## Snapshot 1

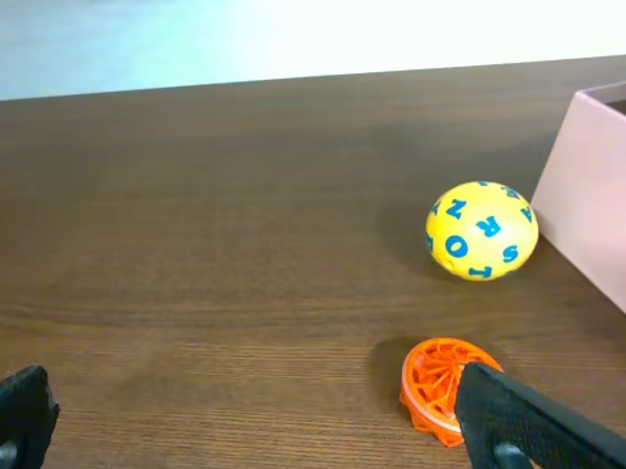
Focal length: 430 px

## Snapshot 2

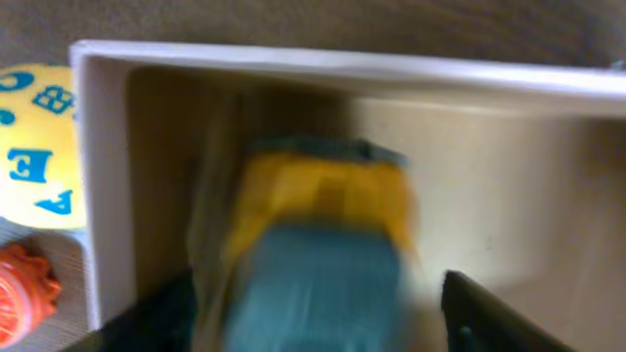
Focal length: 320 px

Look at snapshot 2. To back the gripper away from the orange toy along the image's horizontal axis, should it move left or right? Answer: right
